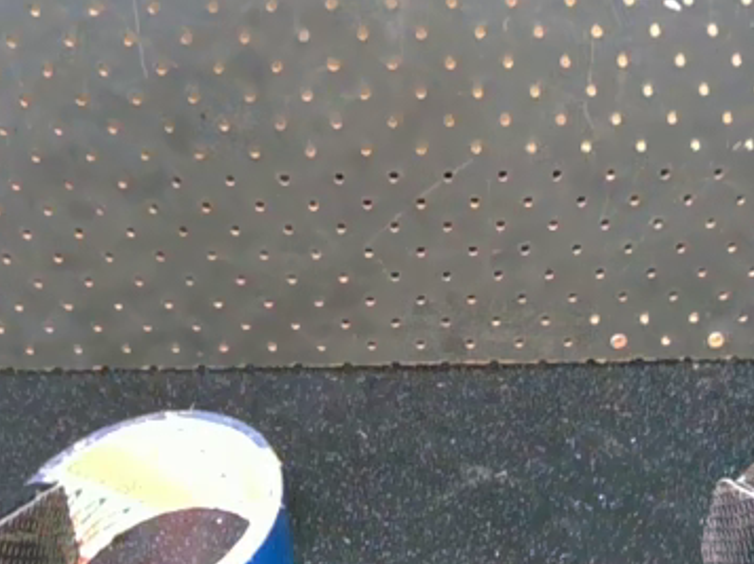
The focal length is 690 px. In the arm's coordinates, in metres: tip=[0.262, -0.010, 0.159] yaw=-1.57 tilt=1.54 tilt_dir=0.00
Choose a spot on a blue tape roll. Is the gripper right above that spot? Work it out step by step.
Blue tape roll: at (176, 527)
Where the gripper would land: below the picture
Offset right in the picture ≈ -0.091 m
Offset up in the picture ≈ 0.118 m
Picture right, in the arm's axes = (cos(yaw), sin(yaw)) = (cos(-1.57), sin(-1.57)) = (0.001, -1.000)
Picture up, in the arm's axes = (-sin(yaw), cos(yaw)) = (1.000, 0.001)
Move = offset right × picture right + offset up × picture up = -0.091 × (0.001, -1.000) + 0.118 × (1.000, 0.001) = (0.118, 0.091) m
Goal = tip + move = (0.262, -0.010) + (0.118, 0.091) = (0.380, 0.081) m
Length of the move = √(0.118² + 0.091²) = 0.149 m
Lined up (within 0.02 m)? 0.149 ≥ 0.02, so no
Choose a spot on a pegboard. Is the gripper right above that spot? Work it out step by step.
Pegboard: at (396, 127)
Where the gripper would land: below the picture
Offset right in the picture ≈ -0.002 m
Offset up in the picture ≈ 0.236 m
Picture right, in the arm's axes = (cos(yaw), sin(yaw)) = (cos(-1.57), sin(-1.57)) = (0.001, -1.000)
Picture up, in the arm's axes = (-sin(yaw), cos(yaw)) = (1.000, 0.001)
Move = offset right × picture right + offset up × picture up = -0.002 × (0.001, -1.000) + 0.236 × (1.000, 0.001) = (0.236, 0.002) m
Goal = tip + move = (0.262, -0.010) + (0.236, 0.002) = (0.498, -0.008) m
Length of the move = √(0.236² + 0.002²) = 0.236 m
Lined up (within 0.02 m)? 0.236 ≥ 0.02, so no
